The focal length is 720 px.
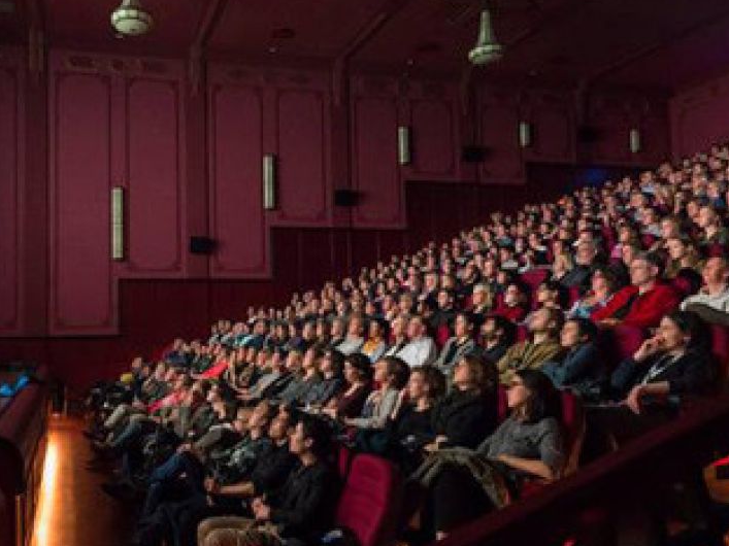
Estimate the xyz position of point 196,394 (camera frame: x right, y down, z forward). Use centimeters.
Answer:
(-95, 68, 394)

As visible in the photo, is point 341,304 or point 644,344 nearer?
point 644,344

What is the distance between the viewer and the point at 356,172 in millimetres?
8637

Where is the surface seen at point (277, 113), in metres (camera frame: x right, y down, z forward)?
(-1.01, -1.81, 8.23)

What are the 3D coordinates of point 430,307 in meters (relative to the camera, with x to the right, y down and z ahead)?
(0.41, 0.24, 5.08)

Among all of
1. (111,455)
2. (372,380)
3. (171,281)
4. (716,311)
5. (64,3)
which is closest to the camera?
(716,311)

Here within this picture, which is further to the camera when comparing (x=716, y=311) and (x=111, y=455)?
(x=111, y=455)

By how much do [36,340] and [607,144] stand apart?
7.56m

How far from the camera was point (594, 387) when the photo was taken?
300 centimetres

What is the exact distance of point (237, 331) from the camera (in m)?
6.70

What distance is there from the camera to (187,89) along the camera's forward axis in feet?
25.4

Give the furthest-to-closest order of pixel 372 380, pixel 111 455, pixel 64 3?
pixel 64 3
pixel 111 455
pixel 372 380

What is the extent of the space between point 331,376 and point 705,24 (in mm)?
6759

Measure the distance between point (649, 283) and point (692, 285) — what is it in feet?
0.59

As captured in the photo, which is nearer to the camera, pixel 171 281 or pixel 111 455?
pixel 111 455

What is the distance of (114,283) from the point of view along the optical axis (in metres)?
7.22

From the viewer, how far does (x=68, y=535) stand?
2.89m

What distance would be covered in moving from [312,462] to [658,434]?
58.5 inches

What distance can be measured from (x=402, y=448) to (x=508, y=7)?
18.9 ft

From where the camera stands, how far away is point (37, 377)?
11.2ft

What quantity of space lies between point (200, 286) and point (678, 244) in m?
4.85

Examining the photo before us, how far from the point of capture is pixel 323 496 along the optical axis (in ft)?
7.72

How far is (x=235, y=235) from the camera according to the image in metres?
7.90
